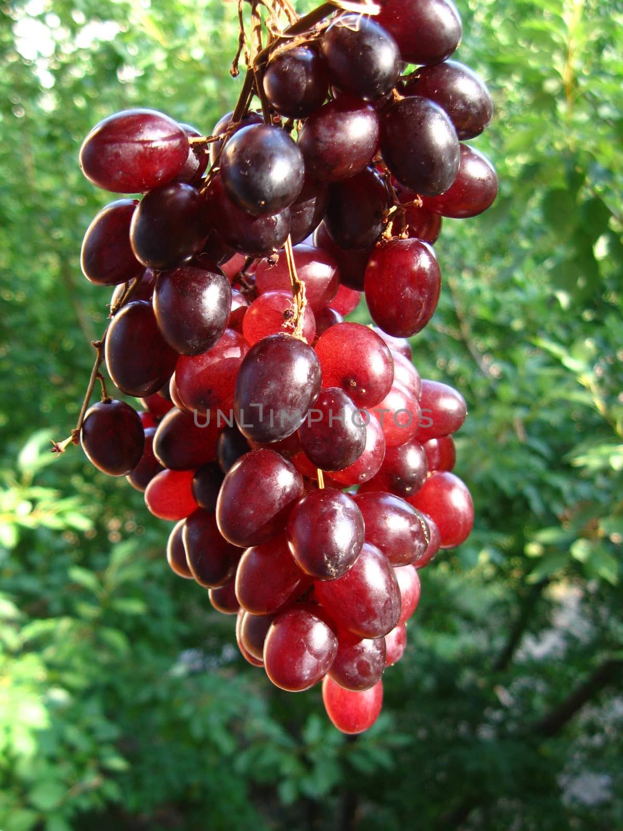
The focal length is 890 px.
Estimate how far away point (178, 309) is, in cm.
18.8
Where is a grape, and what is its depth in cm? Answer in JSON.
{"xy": [276, 387], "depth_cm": 18.3}
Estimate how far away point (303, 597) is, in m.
0.218
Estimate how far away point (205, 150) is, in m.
0.207
